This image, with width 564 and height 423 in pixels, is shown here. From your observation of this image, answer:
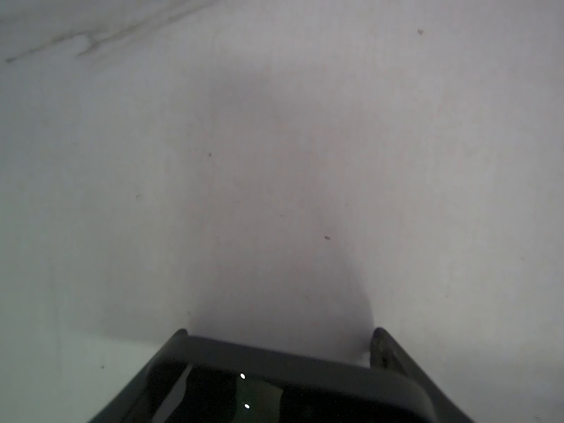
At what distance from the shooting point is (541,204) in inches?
3.49

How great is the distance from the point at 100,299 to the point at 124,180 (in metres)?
0.048

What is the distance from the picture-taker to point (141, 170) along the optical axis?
9.6cm

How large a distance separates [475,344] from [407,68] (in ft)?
0.342

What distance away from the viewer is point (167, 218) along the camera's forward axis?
9.7cm

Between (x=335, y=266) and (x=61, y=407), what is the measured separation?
131mm

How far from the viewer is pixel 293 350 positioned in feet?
0.325

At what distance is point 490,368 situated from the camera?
95mm

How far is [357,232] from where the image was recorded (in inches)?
3.71

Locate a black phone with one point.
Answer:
(280, 387)

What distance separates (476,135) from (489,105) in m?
0.011

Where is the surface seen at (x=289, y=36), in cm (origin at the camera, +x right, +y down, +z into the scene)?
(0.3, -6.2, 9.0)

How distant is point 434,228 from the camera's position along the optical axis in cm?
9.2

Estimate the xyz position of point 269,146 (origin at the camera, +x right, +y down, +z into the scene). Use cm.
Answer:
(-0.5, -2.4, 9.3)

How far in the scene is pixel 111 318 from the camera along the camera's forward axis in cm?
10.1
